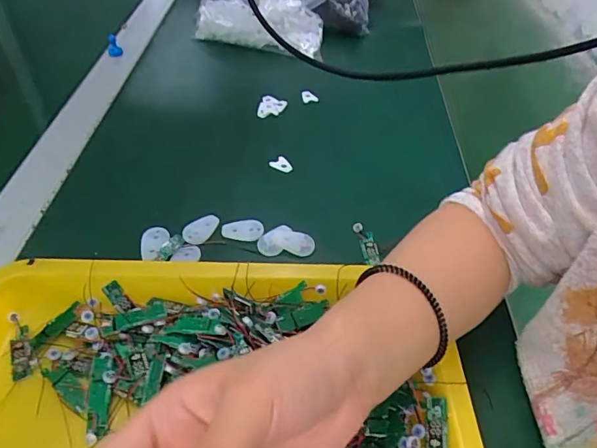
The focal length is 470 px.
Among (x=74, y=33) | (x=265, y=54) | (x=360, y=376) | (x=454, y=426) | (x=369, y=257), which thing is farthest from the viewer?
(x=74, y=33)

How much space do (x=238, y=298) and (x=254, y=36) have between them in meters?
0.47

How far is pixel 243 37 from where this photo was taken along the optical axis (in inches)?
27.10

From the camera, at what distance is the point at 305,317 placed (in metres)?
0.33

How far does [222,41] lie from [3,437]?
0.58 meters

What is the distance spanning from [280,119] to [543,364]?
38.1cm

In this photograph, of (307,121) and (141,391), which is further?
(307,121)

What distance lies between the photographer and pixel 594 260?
9.82 inches

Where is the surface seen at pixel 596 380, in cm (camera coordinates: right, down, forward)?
(16.2, 8.5, 25.7)

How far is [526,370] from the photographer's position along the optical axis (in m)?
0.32

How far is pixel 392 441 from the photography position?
27.1 cm

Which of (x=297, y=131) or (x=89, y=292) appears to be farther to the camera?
(x=297, y=131)

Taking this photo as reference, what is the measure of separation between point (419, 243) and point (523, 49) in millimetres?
2612

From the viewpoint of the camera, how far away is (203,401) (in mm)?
194

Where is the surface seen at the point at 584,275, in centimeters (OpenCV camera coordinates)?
(15.5, 2.8, 25.7)

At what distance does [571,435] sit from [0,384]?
13.89 inches

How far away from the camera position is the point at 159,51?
2.108 ft

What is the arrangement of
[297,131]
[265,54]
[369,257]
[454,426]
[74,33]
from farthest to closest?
[74,33] > [265,54] > [297,131] > [369,257] > [454,426]

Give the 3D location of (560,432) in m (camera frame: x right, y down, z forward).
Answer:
(0.155, 0.123, 0.280)

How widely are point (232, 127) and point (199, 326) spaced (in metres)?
0.29

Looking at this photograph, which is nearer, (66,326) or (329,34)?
(66,326)

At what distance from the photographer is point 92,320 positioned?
0.33m

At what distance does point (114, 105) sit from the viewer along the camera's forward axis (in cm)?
57.3
